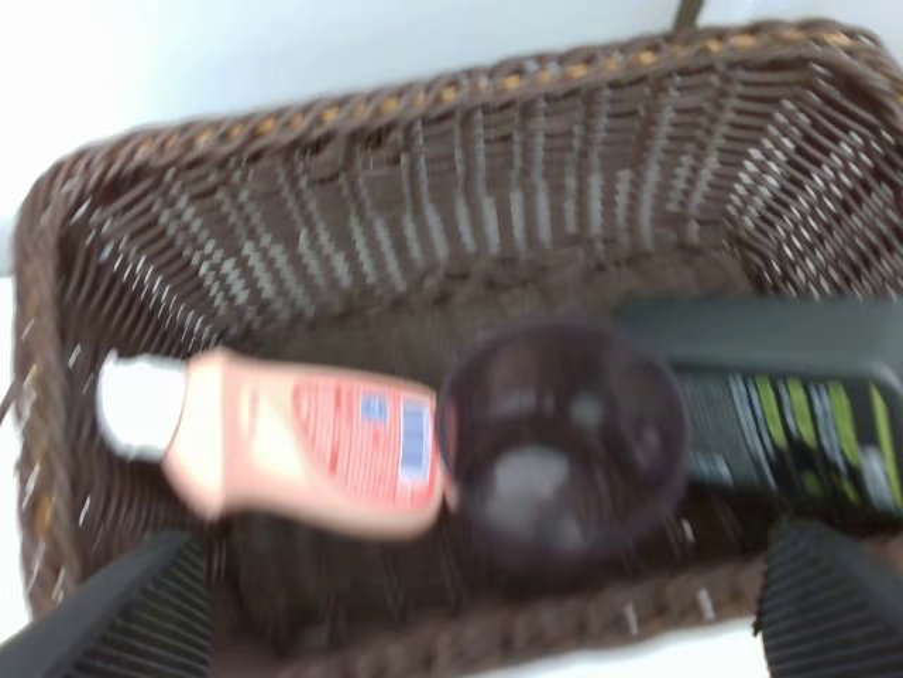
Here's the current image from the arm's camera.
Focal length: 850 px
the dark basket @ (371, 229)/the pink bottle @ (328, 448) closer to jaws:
pink bottle
